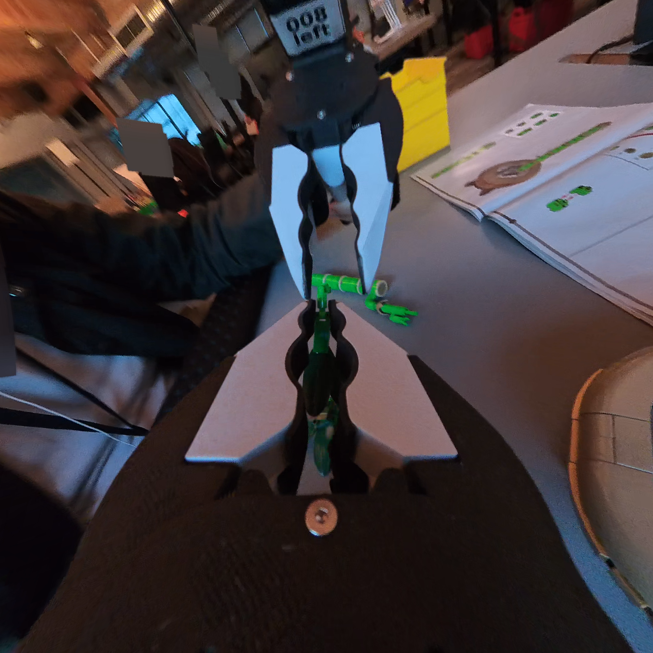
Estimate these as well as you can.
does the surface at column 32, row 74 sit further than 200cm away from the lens Yes
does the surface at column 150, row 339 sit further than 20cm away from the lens Yes
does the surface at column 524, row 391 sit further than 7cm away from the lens Yes
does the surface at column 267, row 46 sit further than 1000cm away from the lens No
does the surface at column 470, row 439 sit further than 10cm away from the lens No
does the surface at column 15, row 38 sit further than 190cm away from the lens Yes
